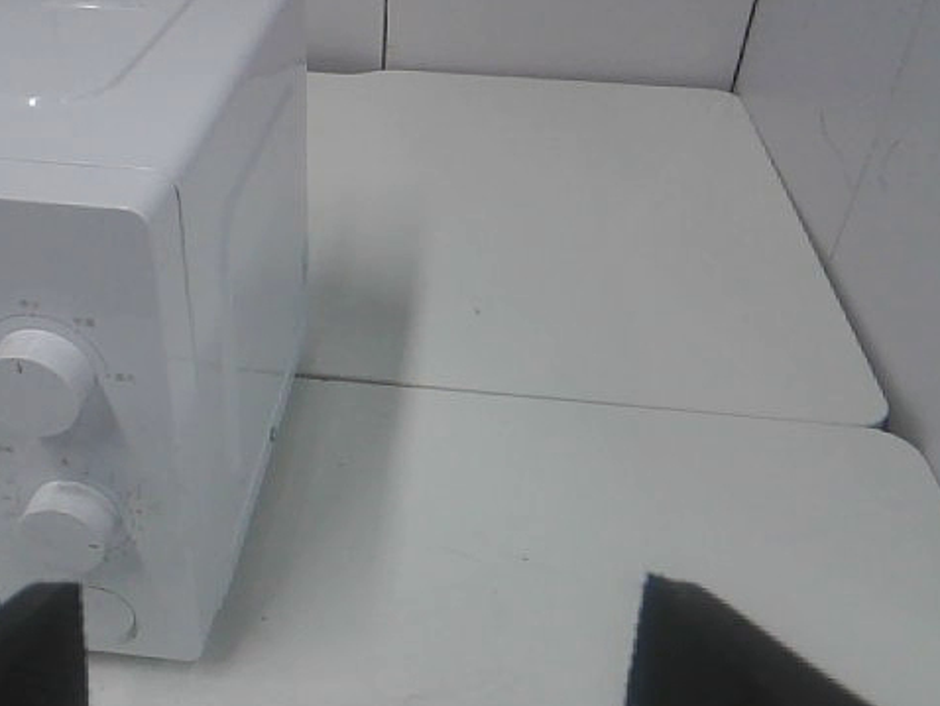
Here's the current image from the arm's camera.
(1) What's the along-axis gap between the gripper tips and the round button seen at column 38, row 378?
A: 13.5 cm
B: 22.2 cm
Solution: B: 22.2 cm
(2) Looking down from my wrist, is the round button seen at column 38, row 378 off to my left?
A: No
B: Yes
Solution: B: Yes
